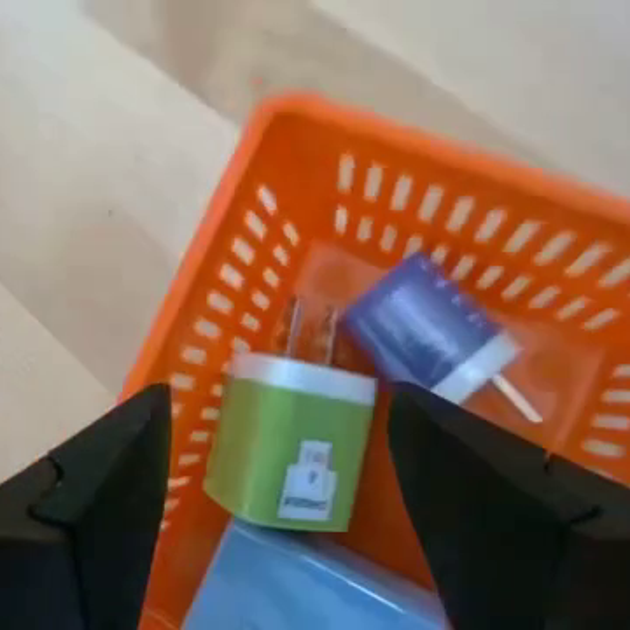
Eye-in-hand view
> To get the orange tray at pixel x=587, y=298 out of the picture by the shortest sideways route, do I slide it left or right?
Right
> Seen through the back of a slide of this image, which side holds the orange tray at pixel x=587, y=298, left or right?
Left
